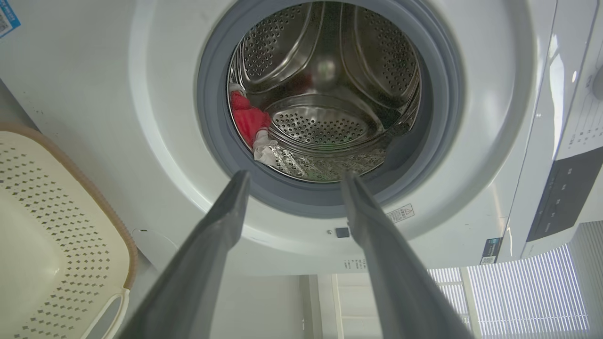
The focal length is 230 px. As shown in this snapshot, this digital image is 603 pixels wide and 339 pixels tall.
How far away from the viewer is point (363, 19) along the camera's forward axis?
0.541 meters

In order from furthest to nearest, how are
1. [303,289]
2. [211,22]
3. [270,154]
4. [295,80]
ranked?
[303,289]
[295,80]
[270,154]
[211,22]

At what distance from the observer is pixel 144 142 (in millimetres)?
347

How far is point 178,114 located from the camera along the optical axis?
13.25 inches

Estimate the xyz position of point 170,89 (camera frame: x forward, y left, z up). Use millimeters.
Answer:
(317, 177, 103)

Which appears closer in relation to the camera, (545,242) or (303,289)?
(545,242)

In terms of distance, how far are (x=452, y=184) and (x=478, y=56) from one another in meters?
0.172

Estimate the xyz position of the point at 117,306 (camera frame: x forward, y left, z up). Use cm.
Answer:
(33.8, 27.5, -21.6)

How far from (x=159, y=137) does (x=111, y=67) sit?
0.110 metres

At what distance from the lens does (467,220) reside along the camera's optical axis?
342 millimetres

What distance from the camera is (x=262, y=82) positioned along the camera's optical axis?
66.7cm

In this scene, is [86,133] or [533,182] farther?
[86,133]

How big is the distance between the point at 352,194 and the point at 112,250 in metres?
0.453

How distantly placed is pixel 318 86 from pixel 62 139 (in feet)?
1.821

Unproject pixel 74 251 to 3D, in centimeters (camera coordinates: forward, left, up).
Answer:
(37.4, 37.8, -14.7)

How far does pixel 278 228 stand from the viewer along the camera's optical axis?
1.416 feet

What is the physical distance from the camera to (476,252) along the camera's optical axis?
1.222ft

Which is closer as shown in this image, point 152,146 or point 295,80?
point 152,146

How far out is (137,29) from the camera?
10.58 inches

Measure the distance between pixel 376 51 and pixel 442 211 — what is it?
0.422 m

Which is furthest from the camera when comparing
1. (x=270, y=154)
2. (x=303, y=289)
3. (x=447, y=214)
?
(x=303, y=289)

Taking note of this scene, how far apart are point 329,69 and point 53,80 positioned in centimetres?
54.7

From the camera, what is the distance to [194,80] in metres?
0.307
